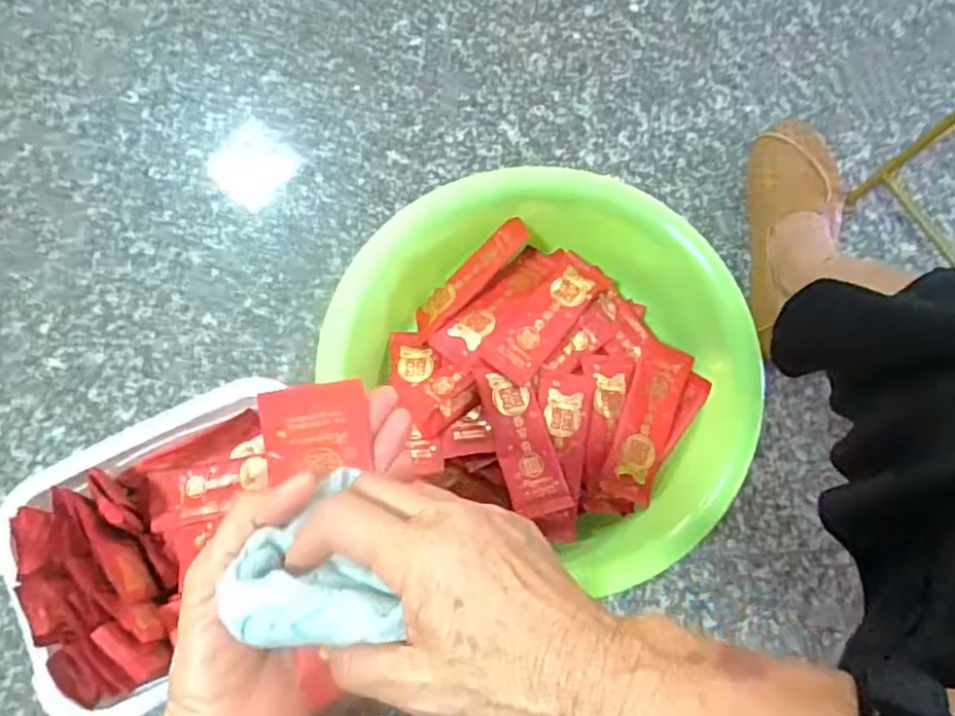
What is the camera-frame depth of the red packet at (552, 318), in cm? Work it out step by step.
Edge pixels: (584, 261), (494, 369)
True size across the line of sight ≈ 12.2 cm
Apparent size = sqrt((584 - 494)^2 + (369 - 261)^2) = 141 px
Focal length ≈ 680 px
Distance from the camera = focal length * true size / apparent size = 680 * 12.2 / 141 = 58.8 cm
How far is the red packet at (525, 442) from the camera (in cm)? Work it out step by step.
Edge pixels: (483, 365), (538, 519)
True size across the line of sight ≈ 13.4 cm
Apparent size = sqrt((538 - 483)^2 + (519 - 365)^2) = 164 px
Distance from the camera = focal length * true size / apparent size = 680 * 13.4 / 164 = 55.6 cm
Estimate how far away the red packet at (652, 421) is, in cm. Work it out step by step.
Edge pixels: (670, 346), (619, 498)
True size across the line of sight ≈ 13.8 cm
Apparent size = sqrt((670 - 619)^2 + (498 - 346)^2) = 160 px
Distance from the camera = focal length * true size / apparent size = 680 * 13.8 / 160 = 58.6 cm
